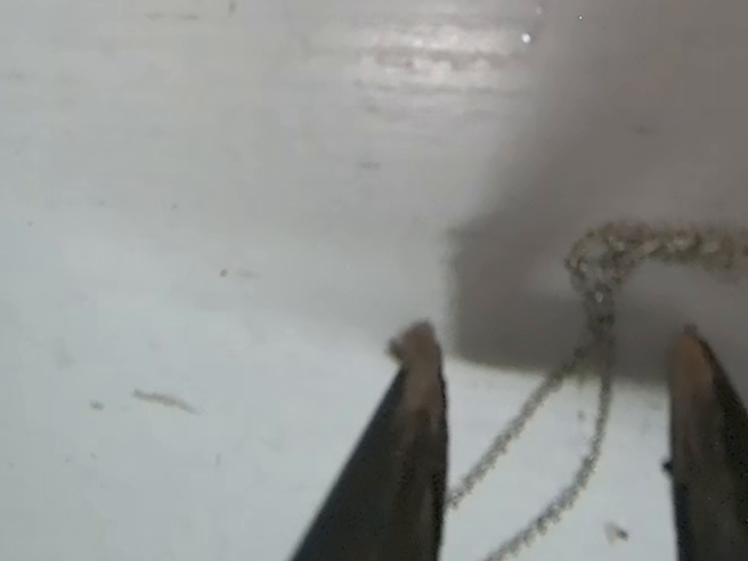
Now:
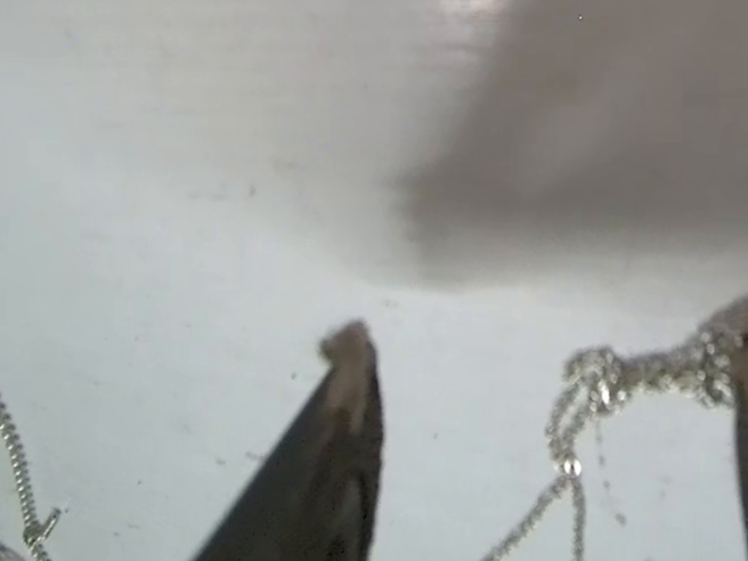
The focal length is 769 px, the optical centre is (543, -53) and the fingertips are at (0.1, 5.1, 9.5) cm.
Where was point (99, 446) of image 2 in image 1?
out of view
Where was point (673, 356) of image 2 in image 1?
[720, 229]
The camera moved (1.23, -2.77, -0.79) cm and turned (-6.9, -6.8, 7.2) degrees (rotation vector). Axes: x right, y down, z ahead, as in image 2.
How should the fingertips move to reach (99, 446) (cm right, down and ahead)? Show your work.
In image 1: out of view, so can't triangulate
Estimated depth: about 14.0 cm
Right of the camera: about -8.1 cm
Down from the camera: about 8.5 cm
From the fingertips = (right, down, depth) - fingertips = (-8.1, 8.5, 14.0) - (0.1, 5.1, 9.5) = (-8.2, 3.4, 4.5) cm
Between the fingers? no
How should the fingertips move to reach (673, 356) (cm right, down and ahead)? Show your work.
In image 1: (720, 229)
Lens distortion: small
Without the rotation = (720, 229) rotated by (6.9, 6.8, -7.2) degrees = (840, 107)
Parallax in y = 107 - 356 = -249 px
Pixels from centre = 107 - (-53) = 160 px
Depth = (focal length * move down - pixels from centre * move ahead) / parallax = (769 * (-2.77) - 160 * (-0.79)) / (-249) = (-2130.13 - (-126.4)) / (-249) = -2003.73 / (-249) = 8.0 cm
Right of the camera: about 1.4 cm
Down from the camera: about 4.0 cm
From the fingertips = (right, down, depth) - fingertips = (1.4, 4.0, 8.0) - (0.1, 5.1, 9.5) = (1.3, -1.1, -1.5) cm
Between the fingers? maybe
